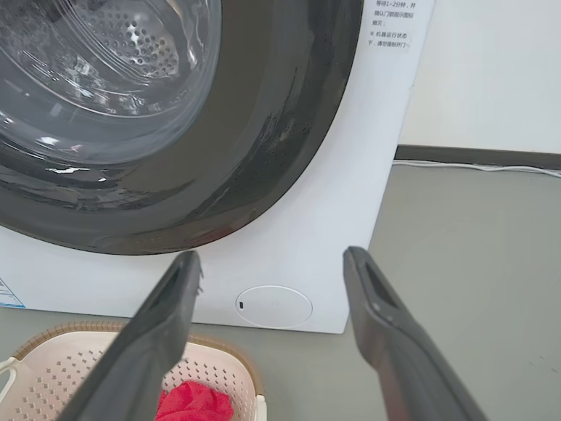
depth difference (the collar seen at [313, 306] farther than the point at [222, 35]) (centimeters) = no collar in this image
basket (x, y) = [56, 374]
